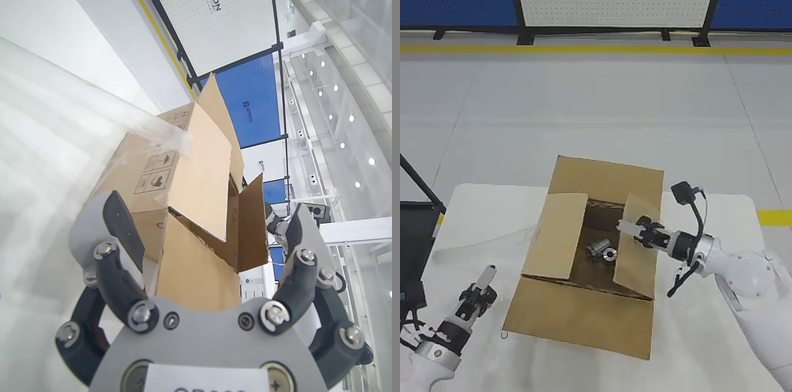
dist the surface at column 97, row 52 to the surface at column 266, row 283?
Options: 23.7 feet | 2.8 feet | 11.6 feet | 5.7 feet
5.7 feet
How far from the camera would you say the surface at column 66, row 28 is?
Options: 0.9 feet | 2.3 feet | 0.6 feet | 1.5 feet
0.9 feet
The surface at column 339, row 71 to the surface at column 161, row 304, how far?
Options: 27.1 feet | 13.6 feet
27.1 feet
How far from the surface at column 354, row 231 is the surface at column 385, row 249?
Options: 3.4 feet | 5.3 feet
5.3 feet
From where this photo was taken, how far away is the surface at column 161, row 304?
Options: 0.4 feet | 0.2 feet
0.2 feet
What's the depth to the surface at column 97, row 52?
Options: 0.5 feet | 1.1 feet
1.1 feet
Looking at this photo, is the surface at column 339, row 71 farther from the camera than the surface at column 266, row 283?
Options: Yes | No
Yes
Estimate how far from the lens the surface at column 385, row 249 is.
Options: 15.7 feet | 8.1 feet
15.7 feet
